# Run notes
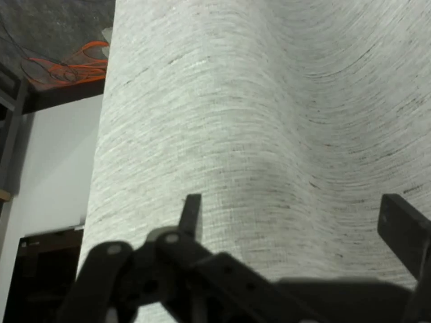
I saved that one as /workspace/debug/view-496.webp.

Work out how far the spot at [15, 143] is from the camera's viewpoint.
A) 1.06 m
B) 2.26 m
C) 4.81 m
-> B
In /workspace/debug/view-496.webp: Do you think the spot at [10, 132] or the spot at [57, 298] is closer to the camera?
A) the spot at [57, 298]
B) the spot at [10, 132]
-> A
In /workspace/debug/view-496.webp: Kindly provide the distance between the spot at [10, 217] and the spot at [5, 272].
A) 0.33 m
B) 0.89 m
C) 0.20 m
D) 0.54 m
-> A
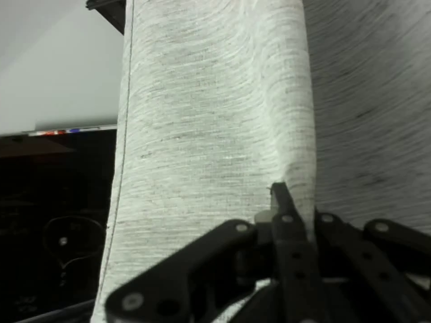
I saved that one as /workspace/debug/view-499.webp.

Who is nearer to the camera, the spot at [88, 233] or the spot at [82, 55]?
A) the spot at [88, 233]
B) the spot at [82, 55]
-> A
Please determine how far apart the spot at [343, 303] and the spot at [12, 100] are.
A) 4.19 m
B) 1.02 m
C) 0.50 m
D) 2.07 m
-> D
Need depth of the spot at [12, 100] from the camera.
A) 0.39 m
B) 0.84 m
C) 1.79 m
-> C
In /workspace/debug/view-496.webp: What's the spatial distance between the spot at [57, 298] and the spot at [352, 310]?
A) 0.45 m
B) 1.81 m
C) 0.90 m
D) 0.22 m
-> B
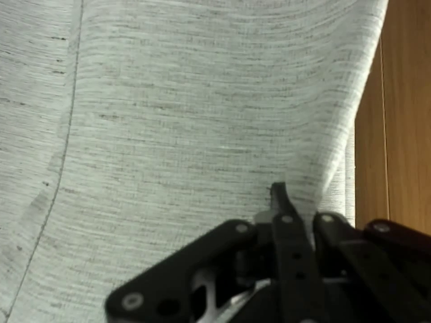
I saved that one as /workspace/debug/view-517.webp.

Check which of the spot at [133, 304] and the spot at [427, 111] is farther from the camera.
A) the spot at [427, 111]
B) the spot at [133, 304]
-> A
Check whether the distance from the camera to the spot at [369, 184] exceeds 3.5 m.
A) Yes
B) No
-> B
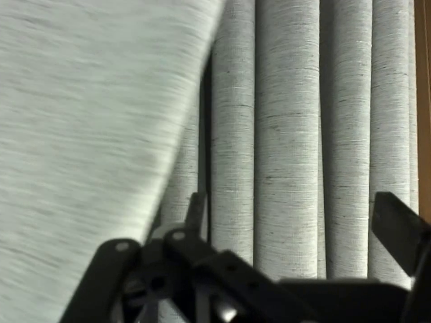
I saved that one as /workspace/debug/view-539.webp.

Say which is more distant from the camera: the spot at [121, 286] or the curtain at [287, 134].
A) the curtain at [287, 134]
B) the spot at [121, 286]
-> A
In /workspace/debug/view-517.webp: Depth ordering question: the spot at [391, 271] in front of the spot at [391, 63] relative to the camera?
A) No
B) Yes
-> B
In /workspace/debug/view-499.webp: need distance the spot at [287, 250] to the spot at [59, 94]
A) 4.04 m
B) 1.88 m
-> B
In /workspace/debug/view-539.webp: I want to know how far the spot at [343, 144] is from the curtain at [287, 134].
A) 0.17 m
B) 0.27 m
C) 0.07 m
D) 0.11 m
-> D
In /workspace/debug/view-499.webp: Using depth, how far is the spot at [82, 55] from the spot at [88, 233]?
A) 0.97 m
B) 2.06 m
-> A
